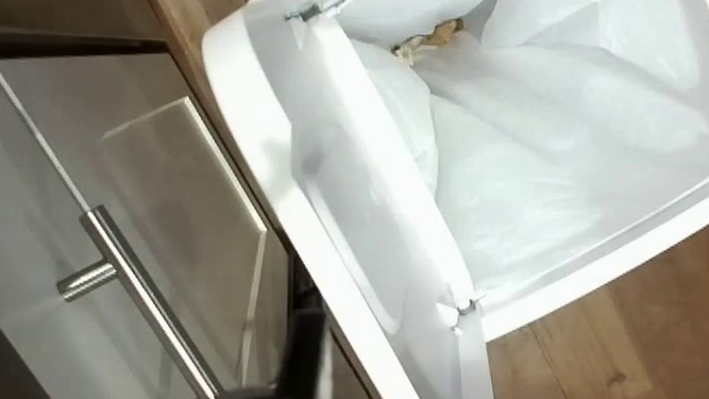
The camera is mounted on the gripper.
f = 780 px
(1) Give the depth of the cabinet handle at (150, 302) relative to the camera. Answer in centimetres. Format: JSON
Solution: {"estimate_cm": 34.3}
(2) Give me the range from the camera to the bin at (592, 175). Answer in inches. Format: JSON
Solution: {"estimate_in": 28.1}
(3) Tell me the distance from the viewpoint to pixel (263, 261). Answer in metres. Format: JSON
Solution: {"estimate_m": 0.831}
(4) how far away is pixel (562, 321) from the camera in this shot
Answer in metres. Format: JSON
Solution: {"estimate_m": 1.263}
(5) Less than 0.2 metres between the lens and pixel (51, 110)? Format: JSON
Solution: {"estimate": false}
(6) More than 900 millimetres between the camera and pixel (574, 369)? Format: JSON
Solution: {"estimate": true}
